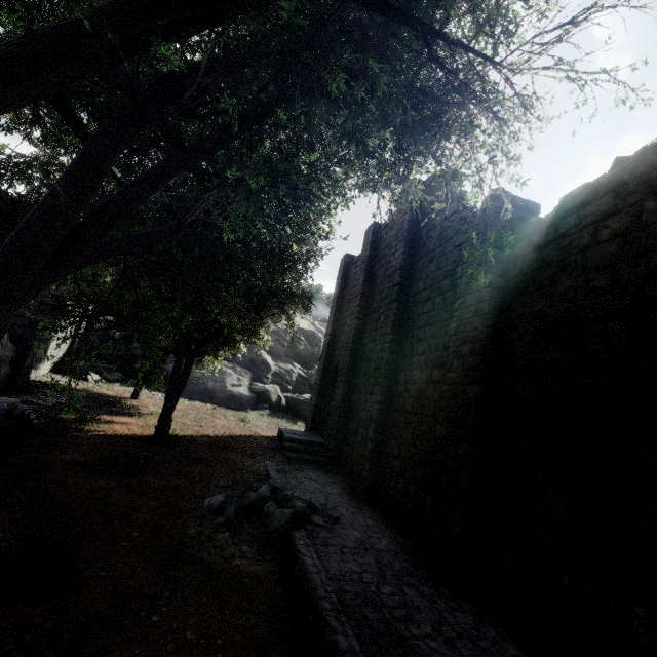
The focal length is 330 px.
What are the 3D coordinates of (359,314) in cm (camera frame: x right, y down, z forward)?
(160, -71, 1680)

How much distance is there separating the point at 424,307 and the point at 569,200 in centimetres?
522

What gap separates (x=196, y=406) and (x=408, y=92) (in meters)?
22.9

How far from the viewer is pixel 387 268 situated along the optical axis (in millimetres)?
15438

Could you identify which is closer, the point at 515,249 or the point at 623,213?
the point at 623,213

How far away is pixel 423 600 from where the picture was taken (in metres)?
5.82

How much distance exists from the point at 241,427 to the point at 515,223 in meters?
16.8

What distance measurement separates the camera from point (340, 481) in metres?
13.2

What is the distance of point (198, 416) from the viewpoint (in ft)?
61.4

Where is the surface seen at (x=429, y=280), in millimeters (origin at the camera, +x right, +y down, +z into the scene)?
(3501, -1653, 11375)

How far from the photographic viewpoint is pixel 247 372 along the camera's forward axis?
29141 millimetres

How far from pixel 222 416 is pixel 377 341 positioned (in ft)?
42.5

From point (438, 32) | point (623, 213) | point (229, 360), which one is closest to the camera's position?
point (438, 32)

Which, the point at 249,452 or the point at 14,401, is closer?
the point at 14,401

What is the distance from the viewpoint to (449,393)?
26.8ft

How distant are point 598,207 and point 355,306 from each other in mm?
11981

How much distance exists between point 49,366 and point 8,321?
2293 centimetres

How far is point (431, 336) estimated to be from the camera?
1037 cm

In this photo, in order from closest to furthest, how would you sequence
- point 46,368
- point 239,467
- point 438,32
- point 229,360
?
point 438,32 → point 239,467 → point 46,368 → point 229,360

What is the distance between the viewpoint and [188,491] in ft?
29.8

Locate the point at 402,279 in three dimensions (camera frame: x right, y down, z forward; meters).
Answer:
(2.92, -1.91, 12.88)

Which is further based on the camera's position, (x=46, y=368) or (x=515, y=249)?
(x=46, y=368)

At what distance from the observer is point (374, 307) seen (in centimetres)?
1586
